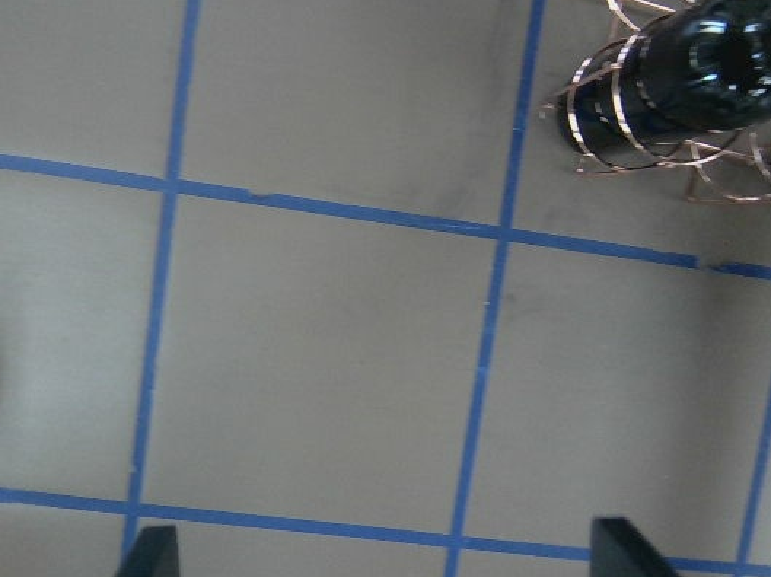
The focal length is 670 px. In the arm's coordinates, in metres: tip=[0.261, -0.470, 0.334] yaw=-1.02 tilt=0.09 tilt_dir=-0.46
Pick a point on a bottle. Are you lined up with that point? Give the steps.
Bottle: pixel (710, 67)
Going straight down, the gripper lands at: (312, 346)
Error right in the picture ≈ 0.190 m
Error up in the picture ≈ 0.158 m
Picture right, in the arm's axes = (cos(yaw), sin(yaw)) = (cos(-1.02), sin(-1.02)) = (0.523, -0.852)
Picture up, in the arm's axes = (-sin(yaw), cos(yaw)) = (0.852, 0.523)
Move = error right · picture right + error up · picture up = 0.190 · (0.523, -0.852) + 0.158 · (0.852, 0.523) = (0.234, -0.079) m
New position = tip + move = (0.261, -0.470) + (0.234, -0.079) = (0.495, -0.549) m
Distance to move = √(0.234² + (-0.079)²) = 0.247 m
Lined up (within 0.02 m)? 0.247 ≥ 0.02, so no
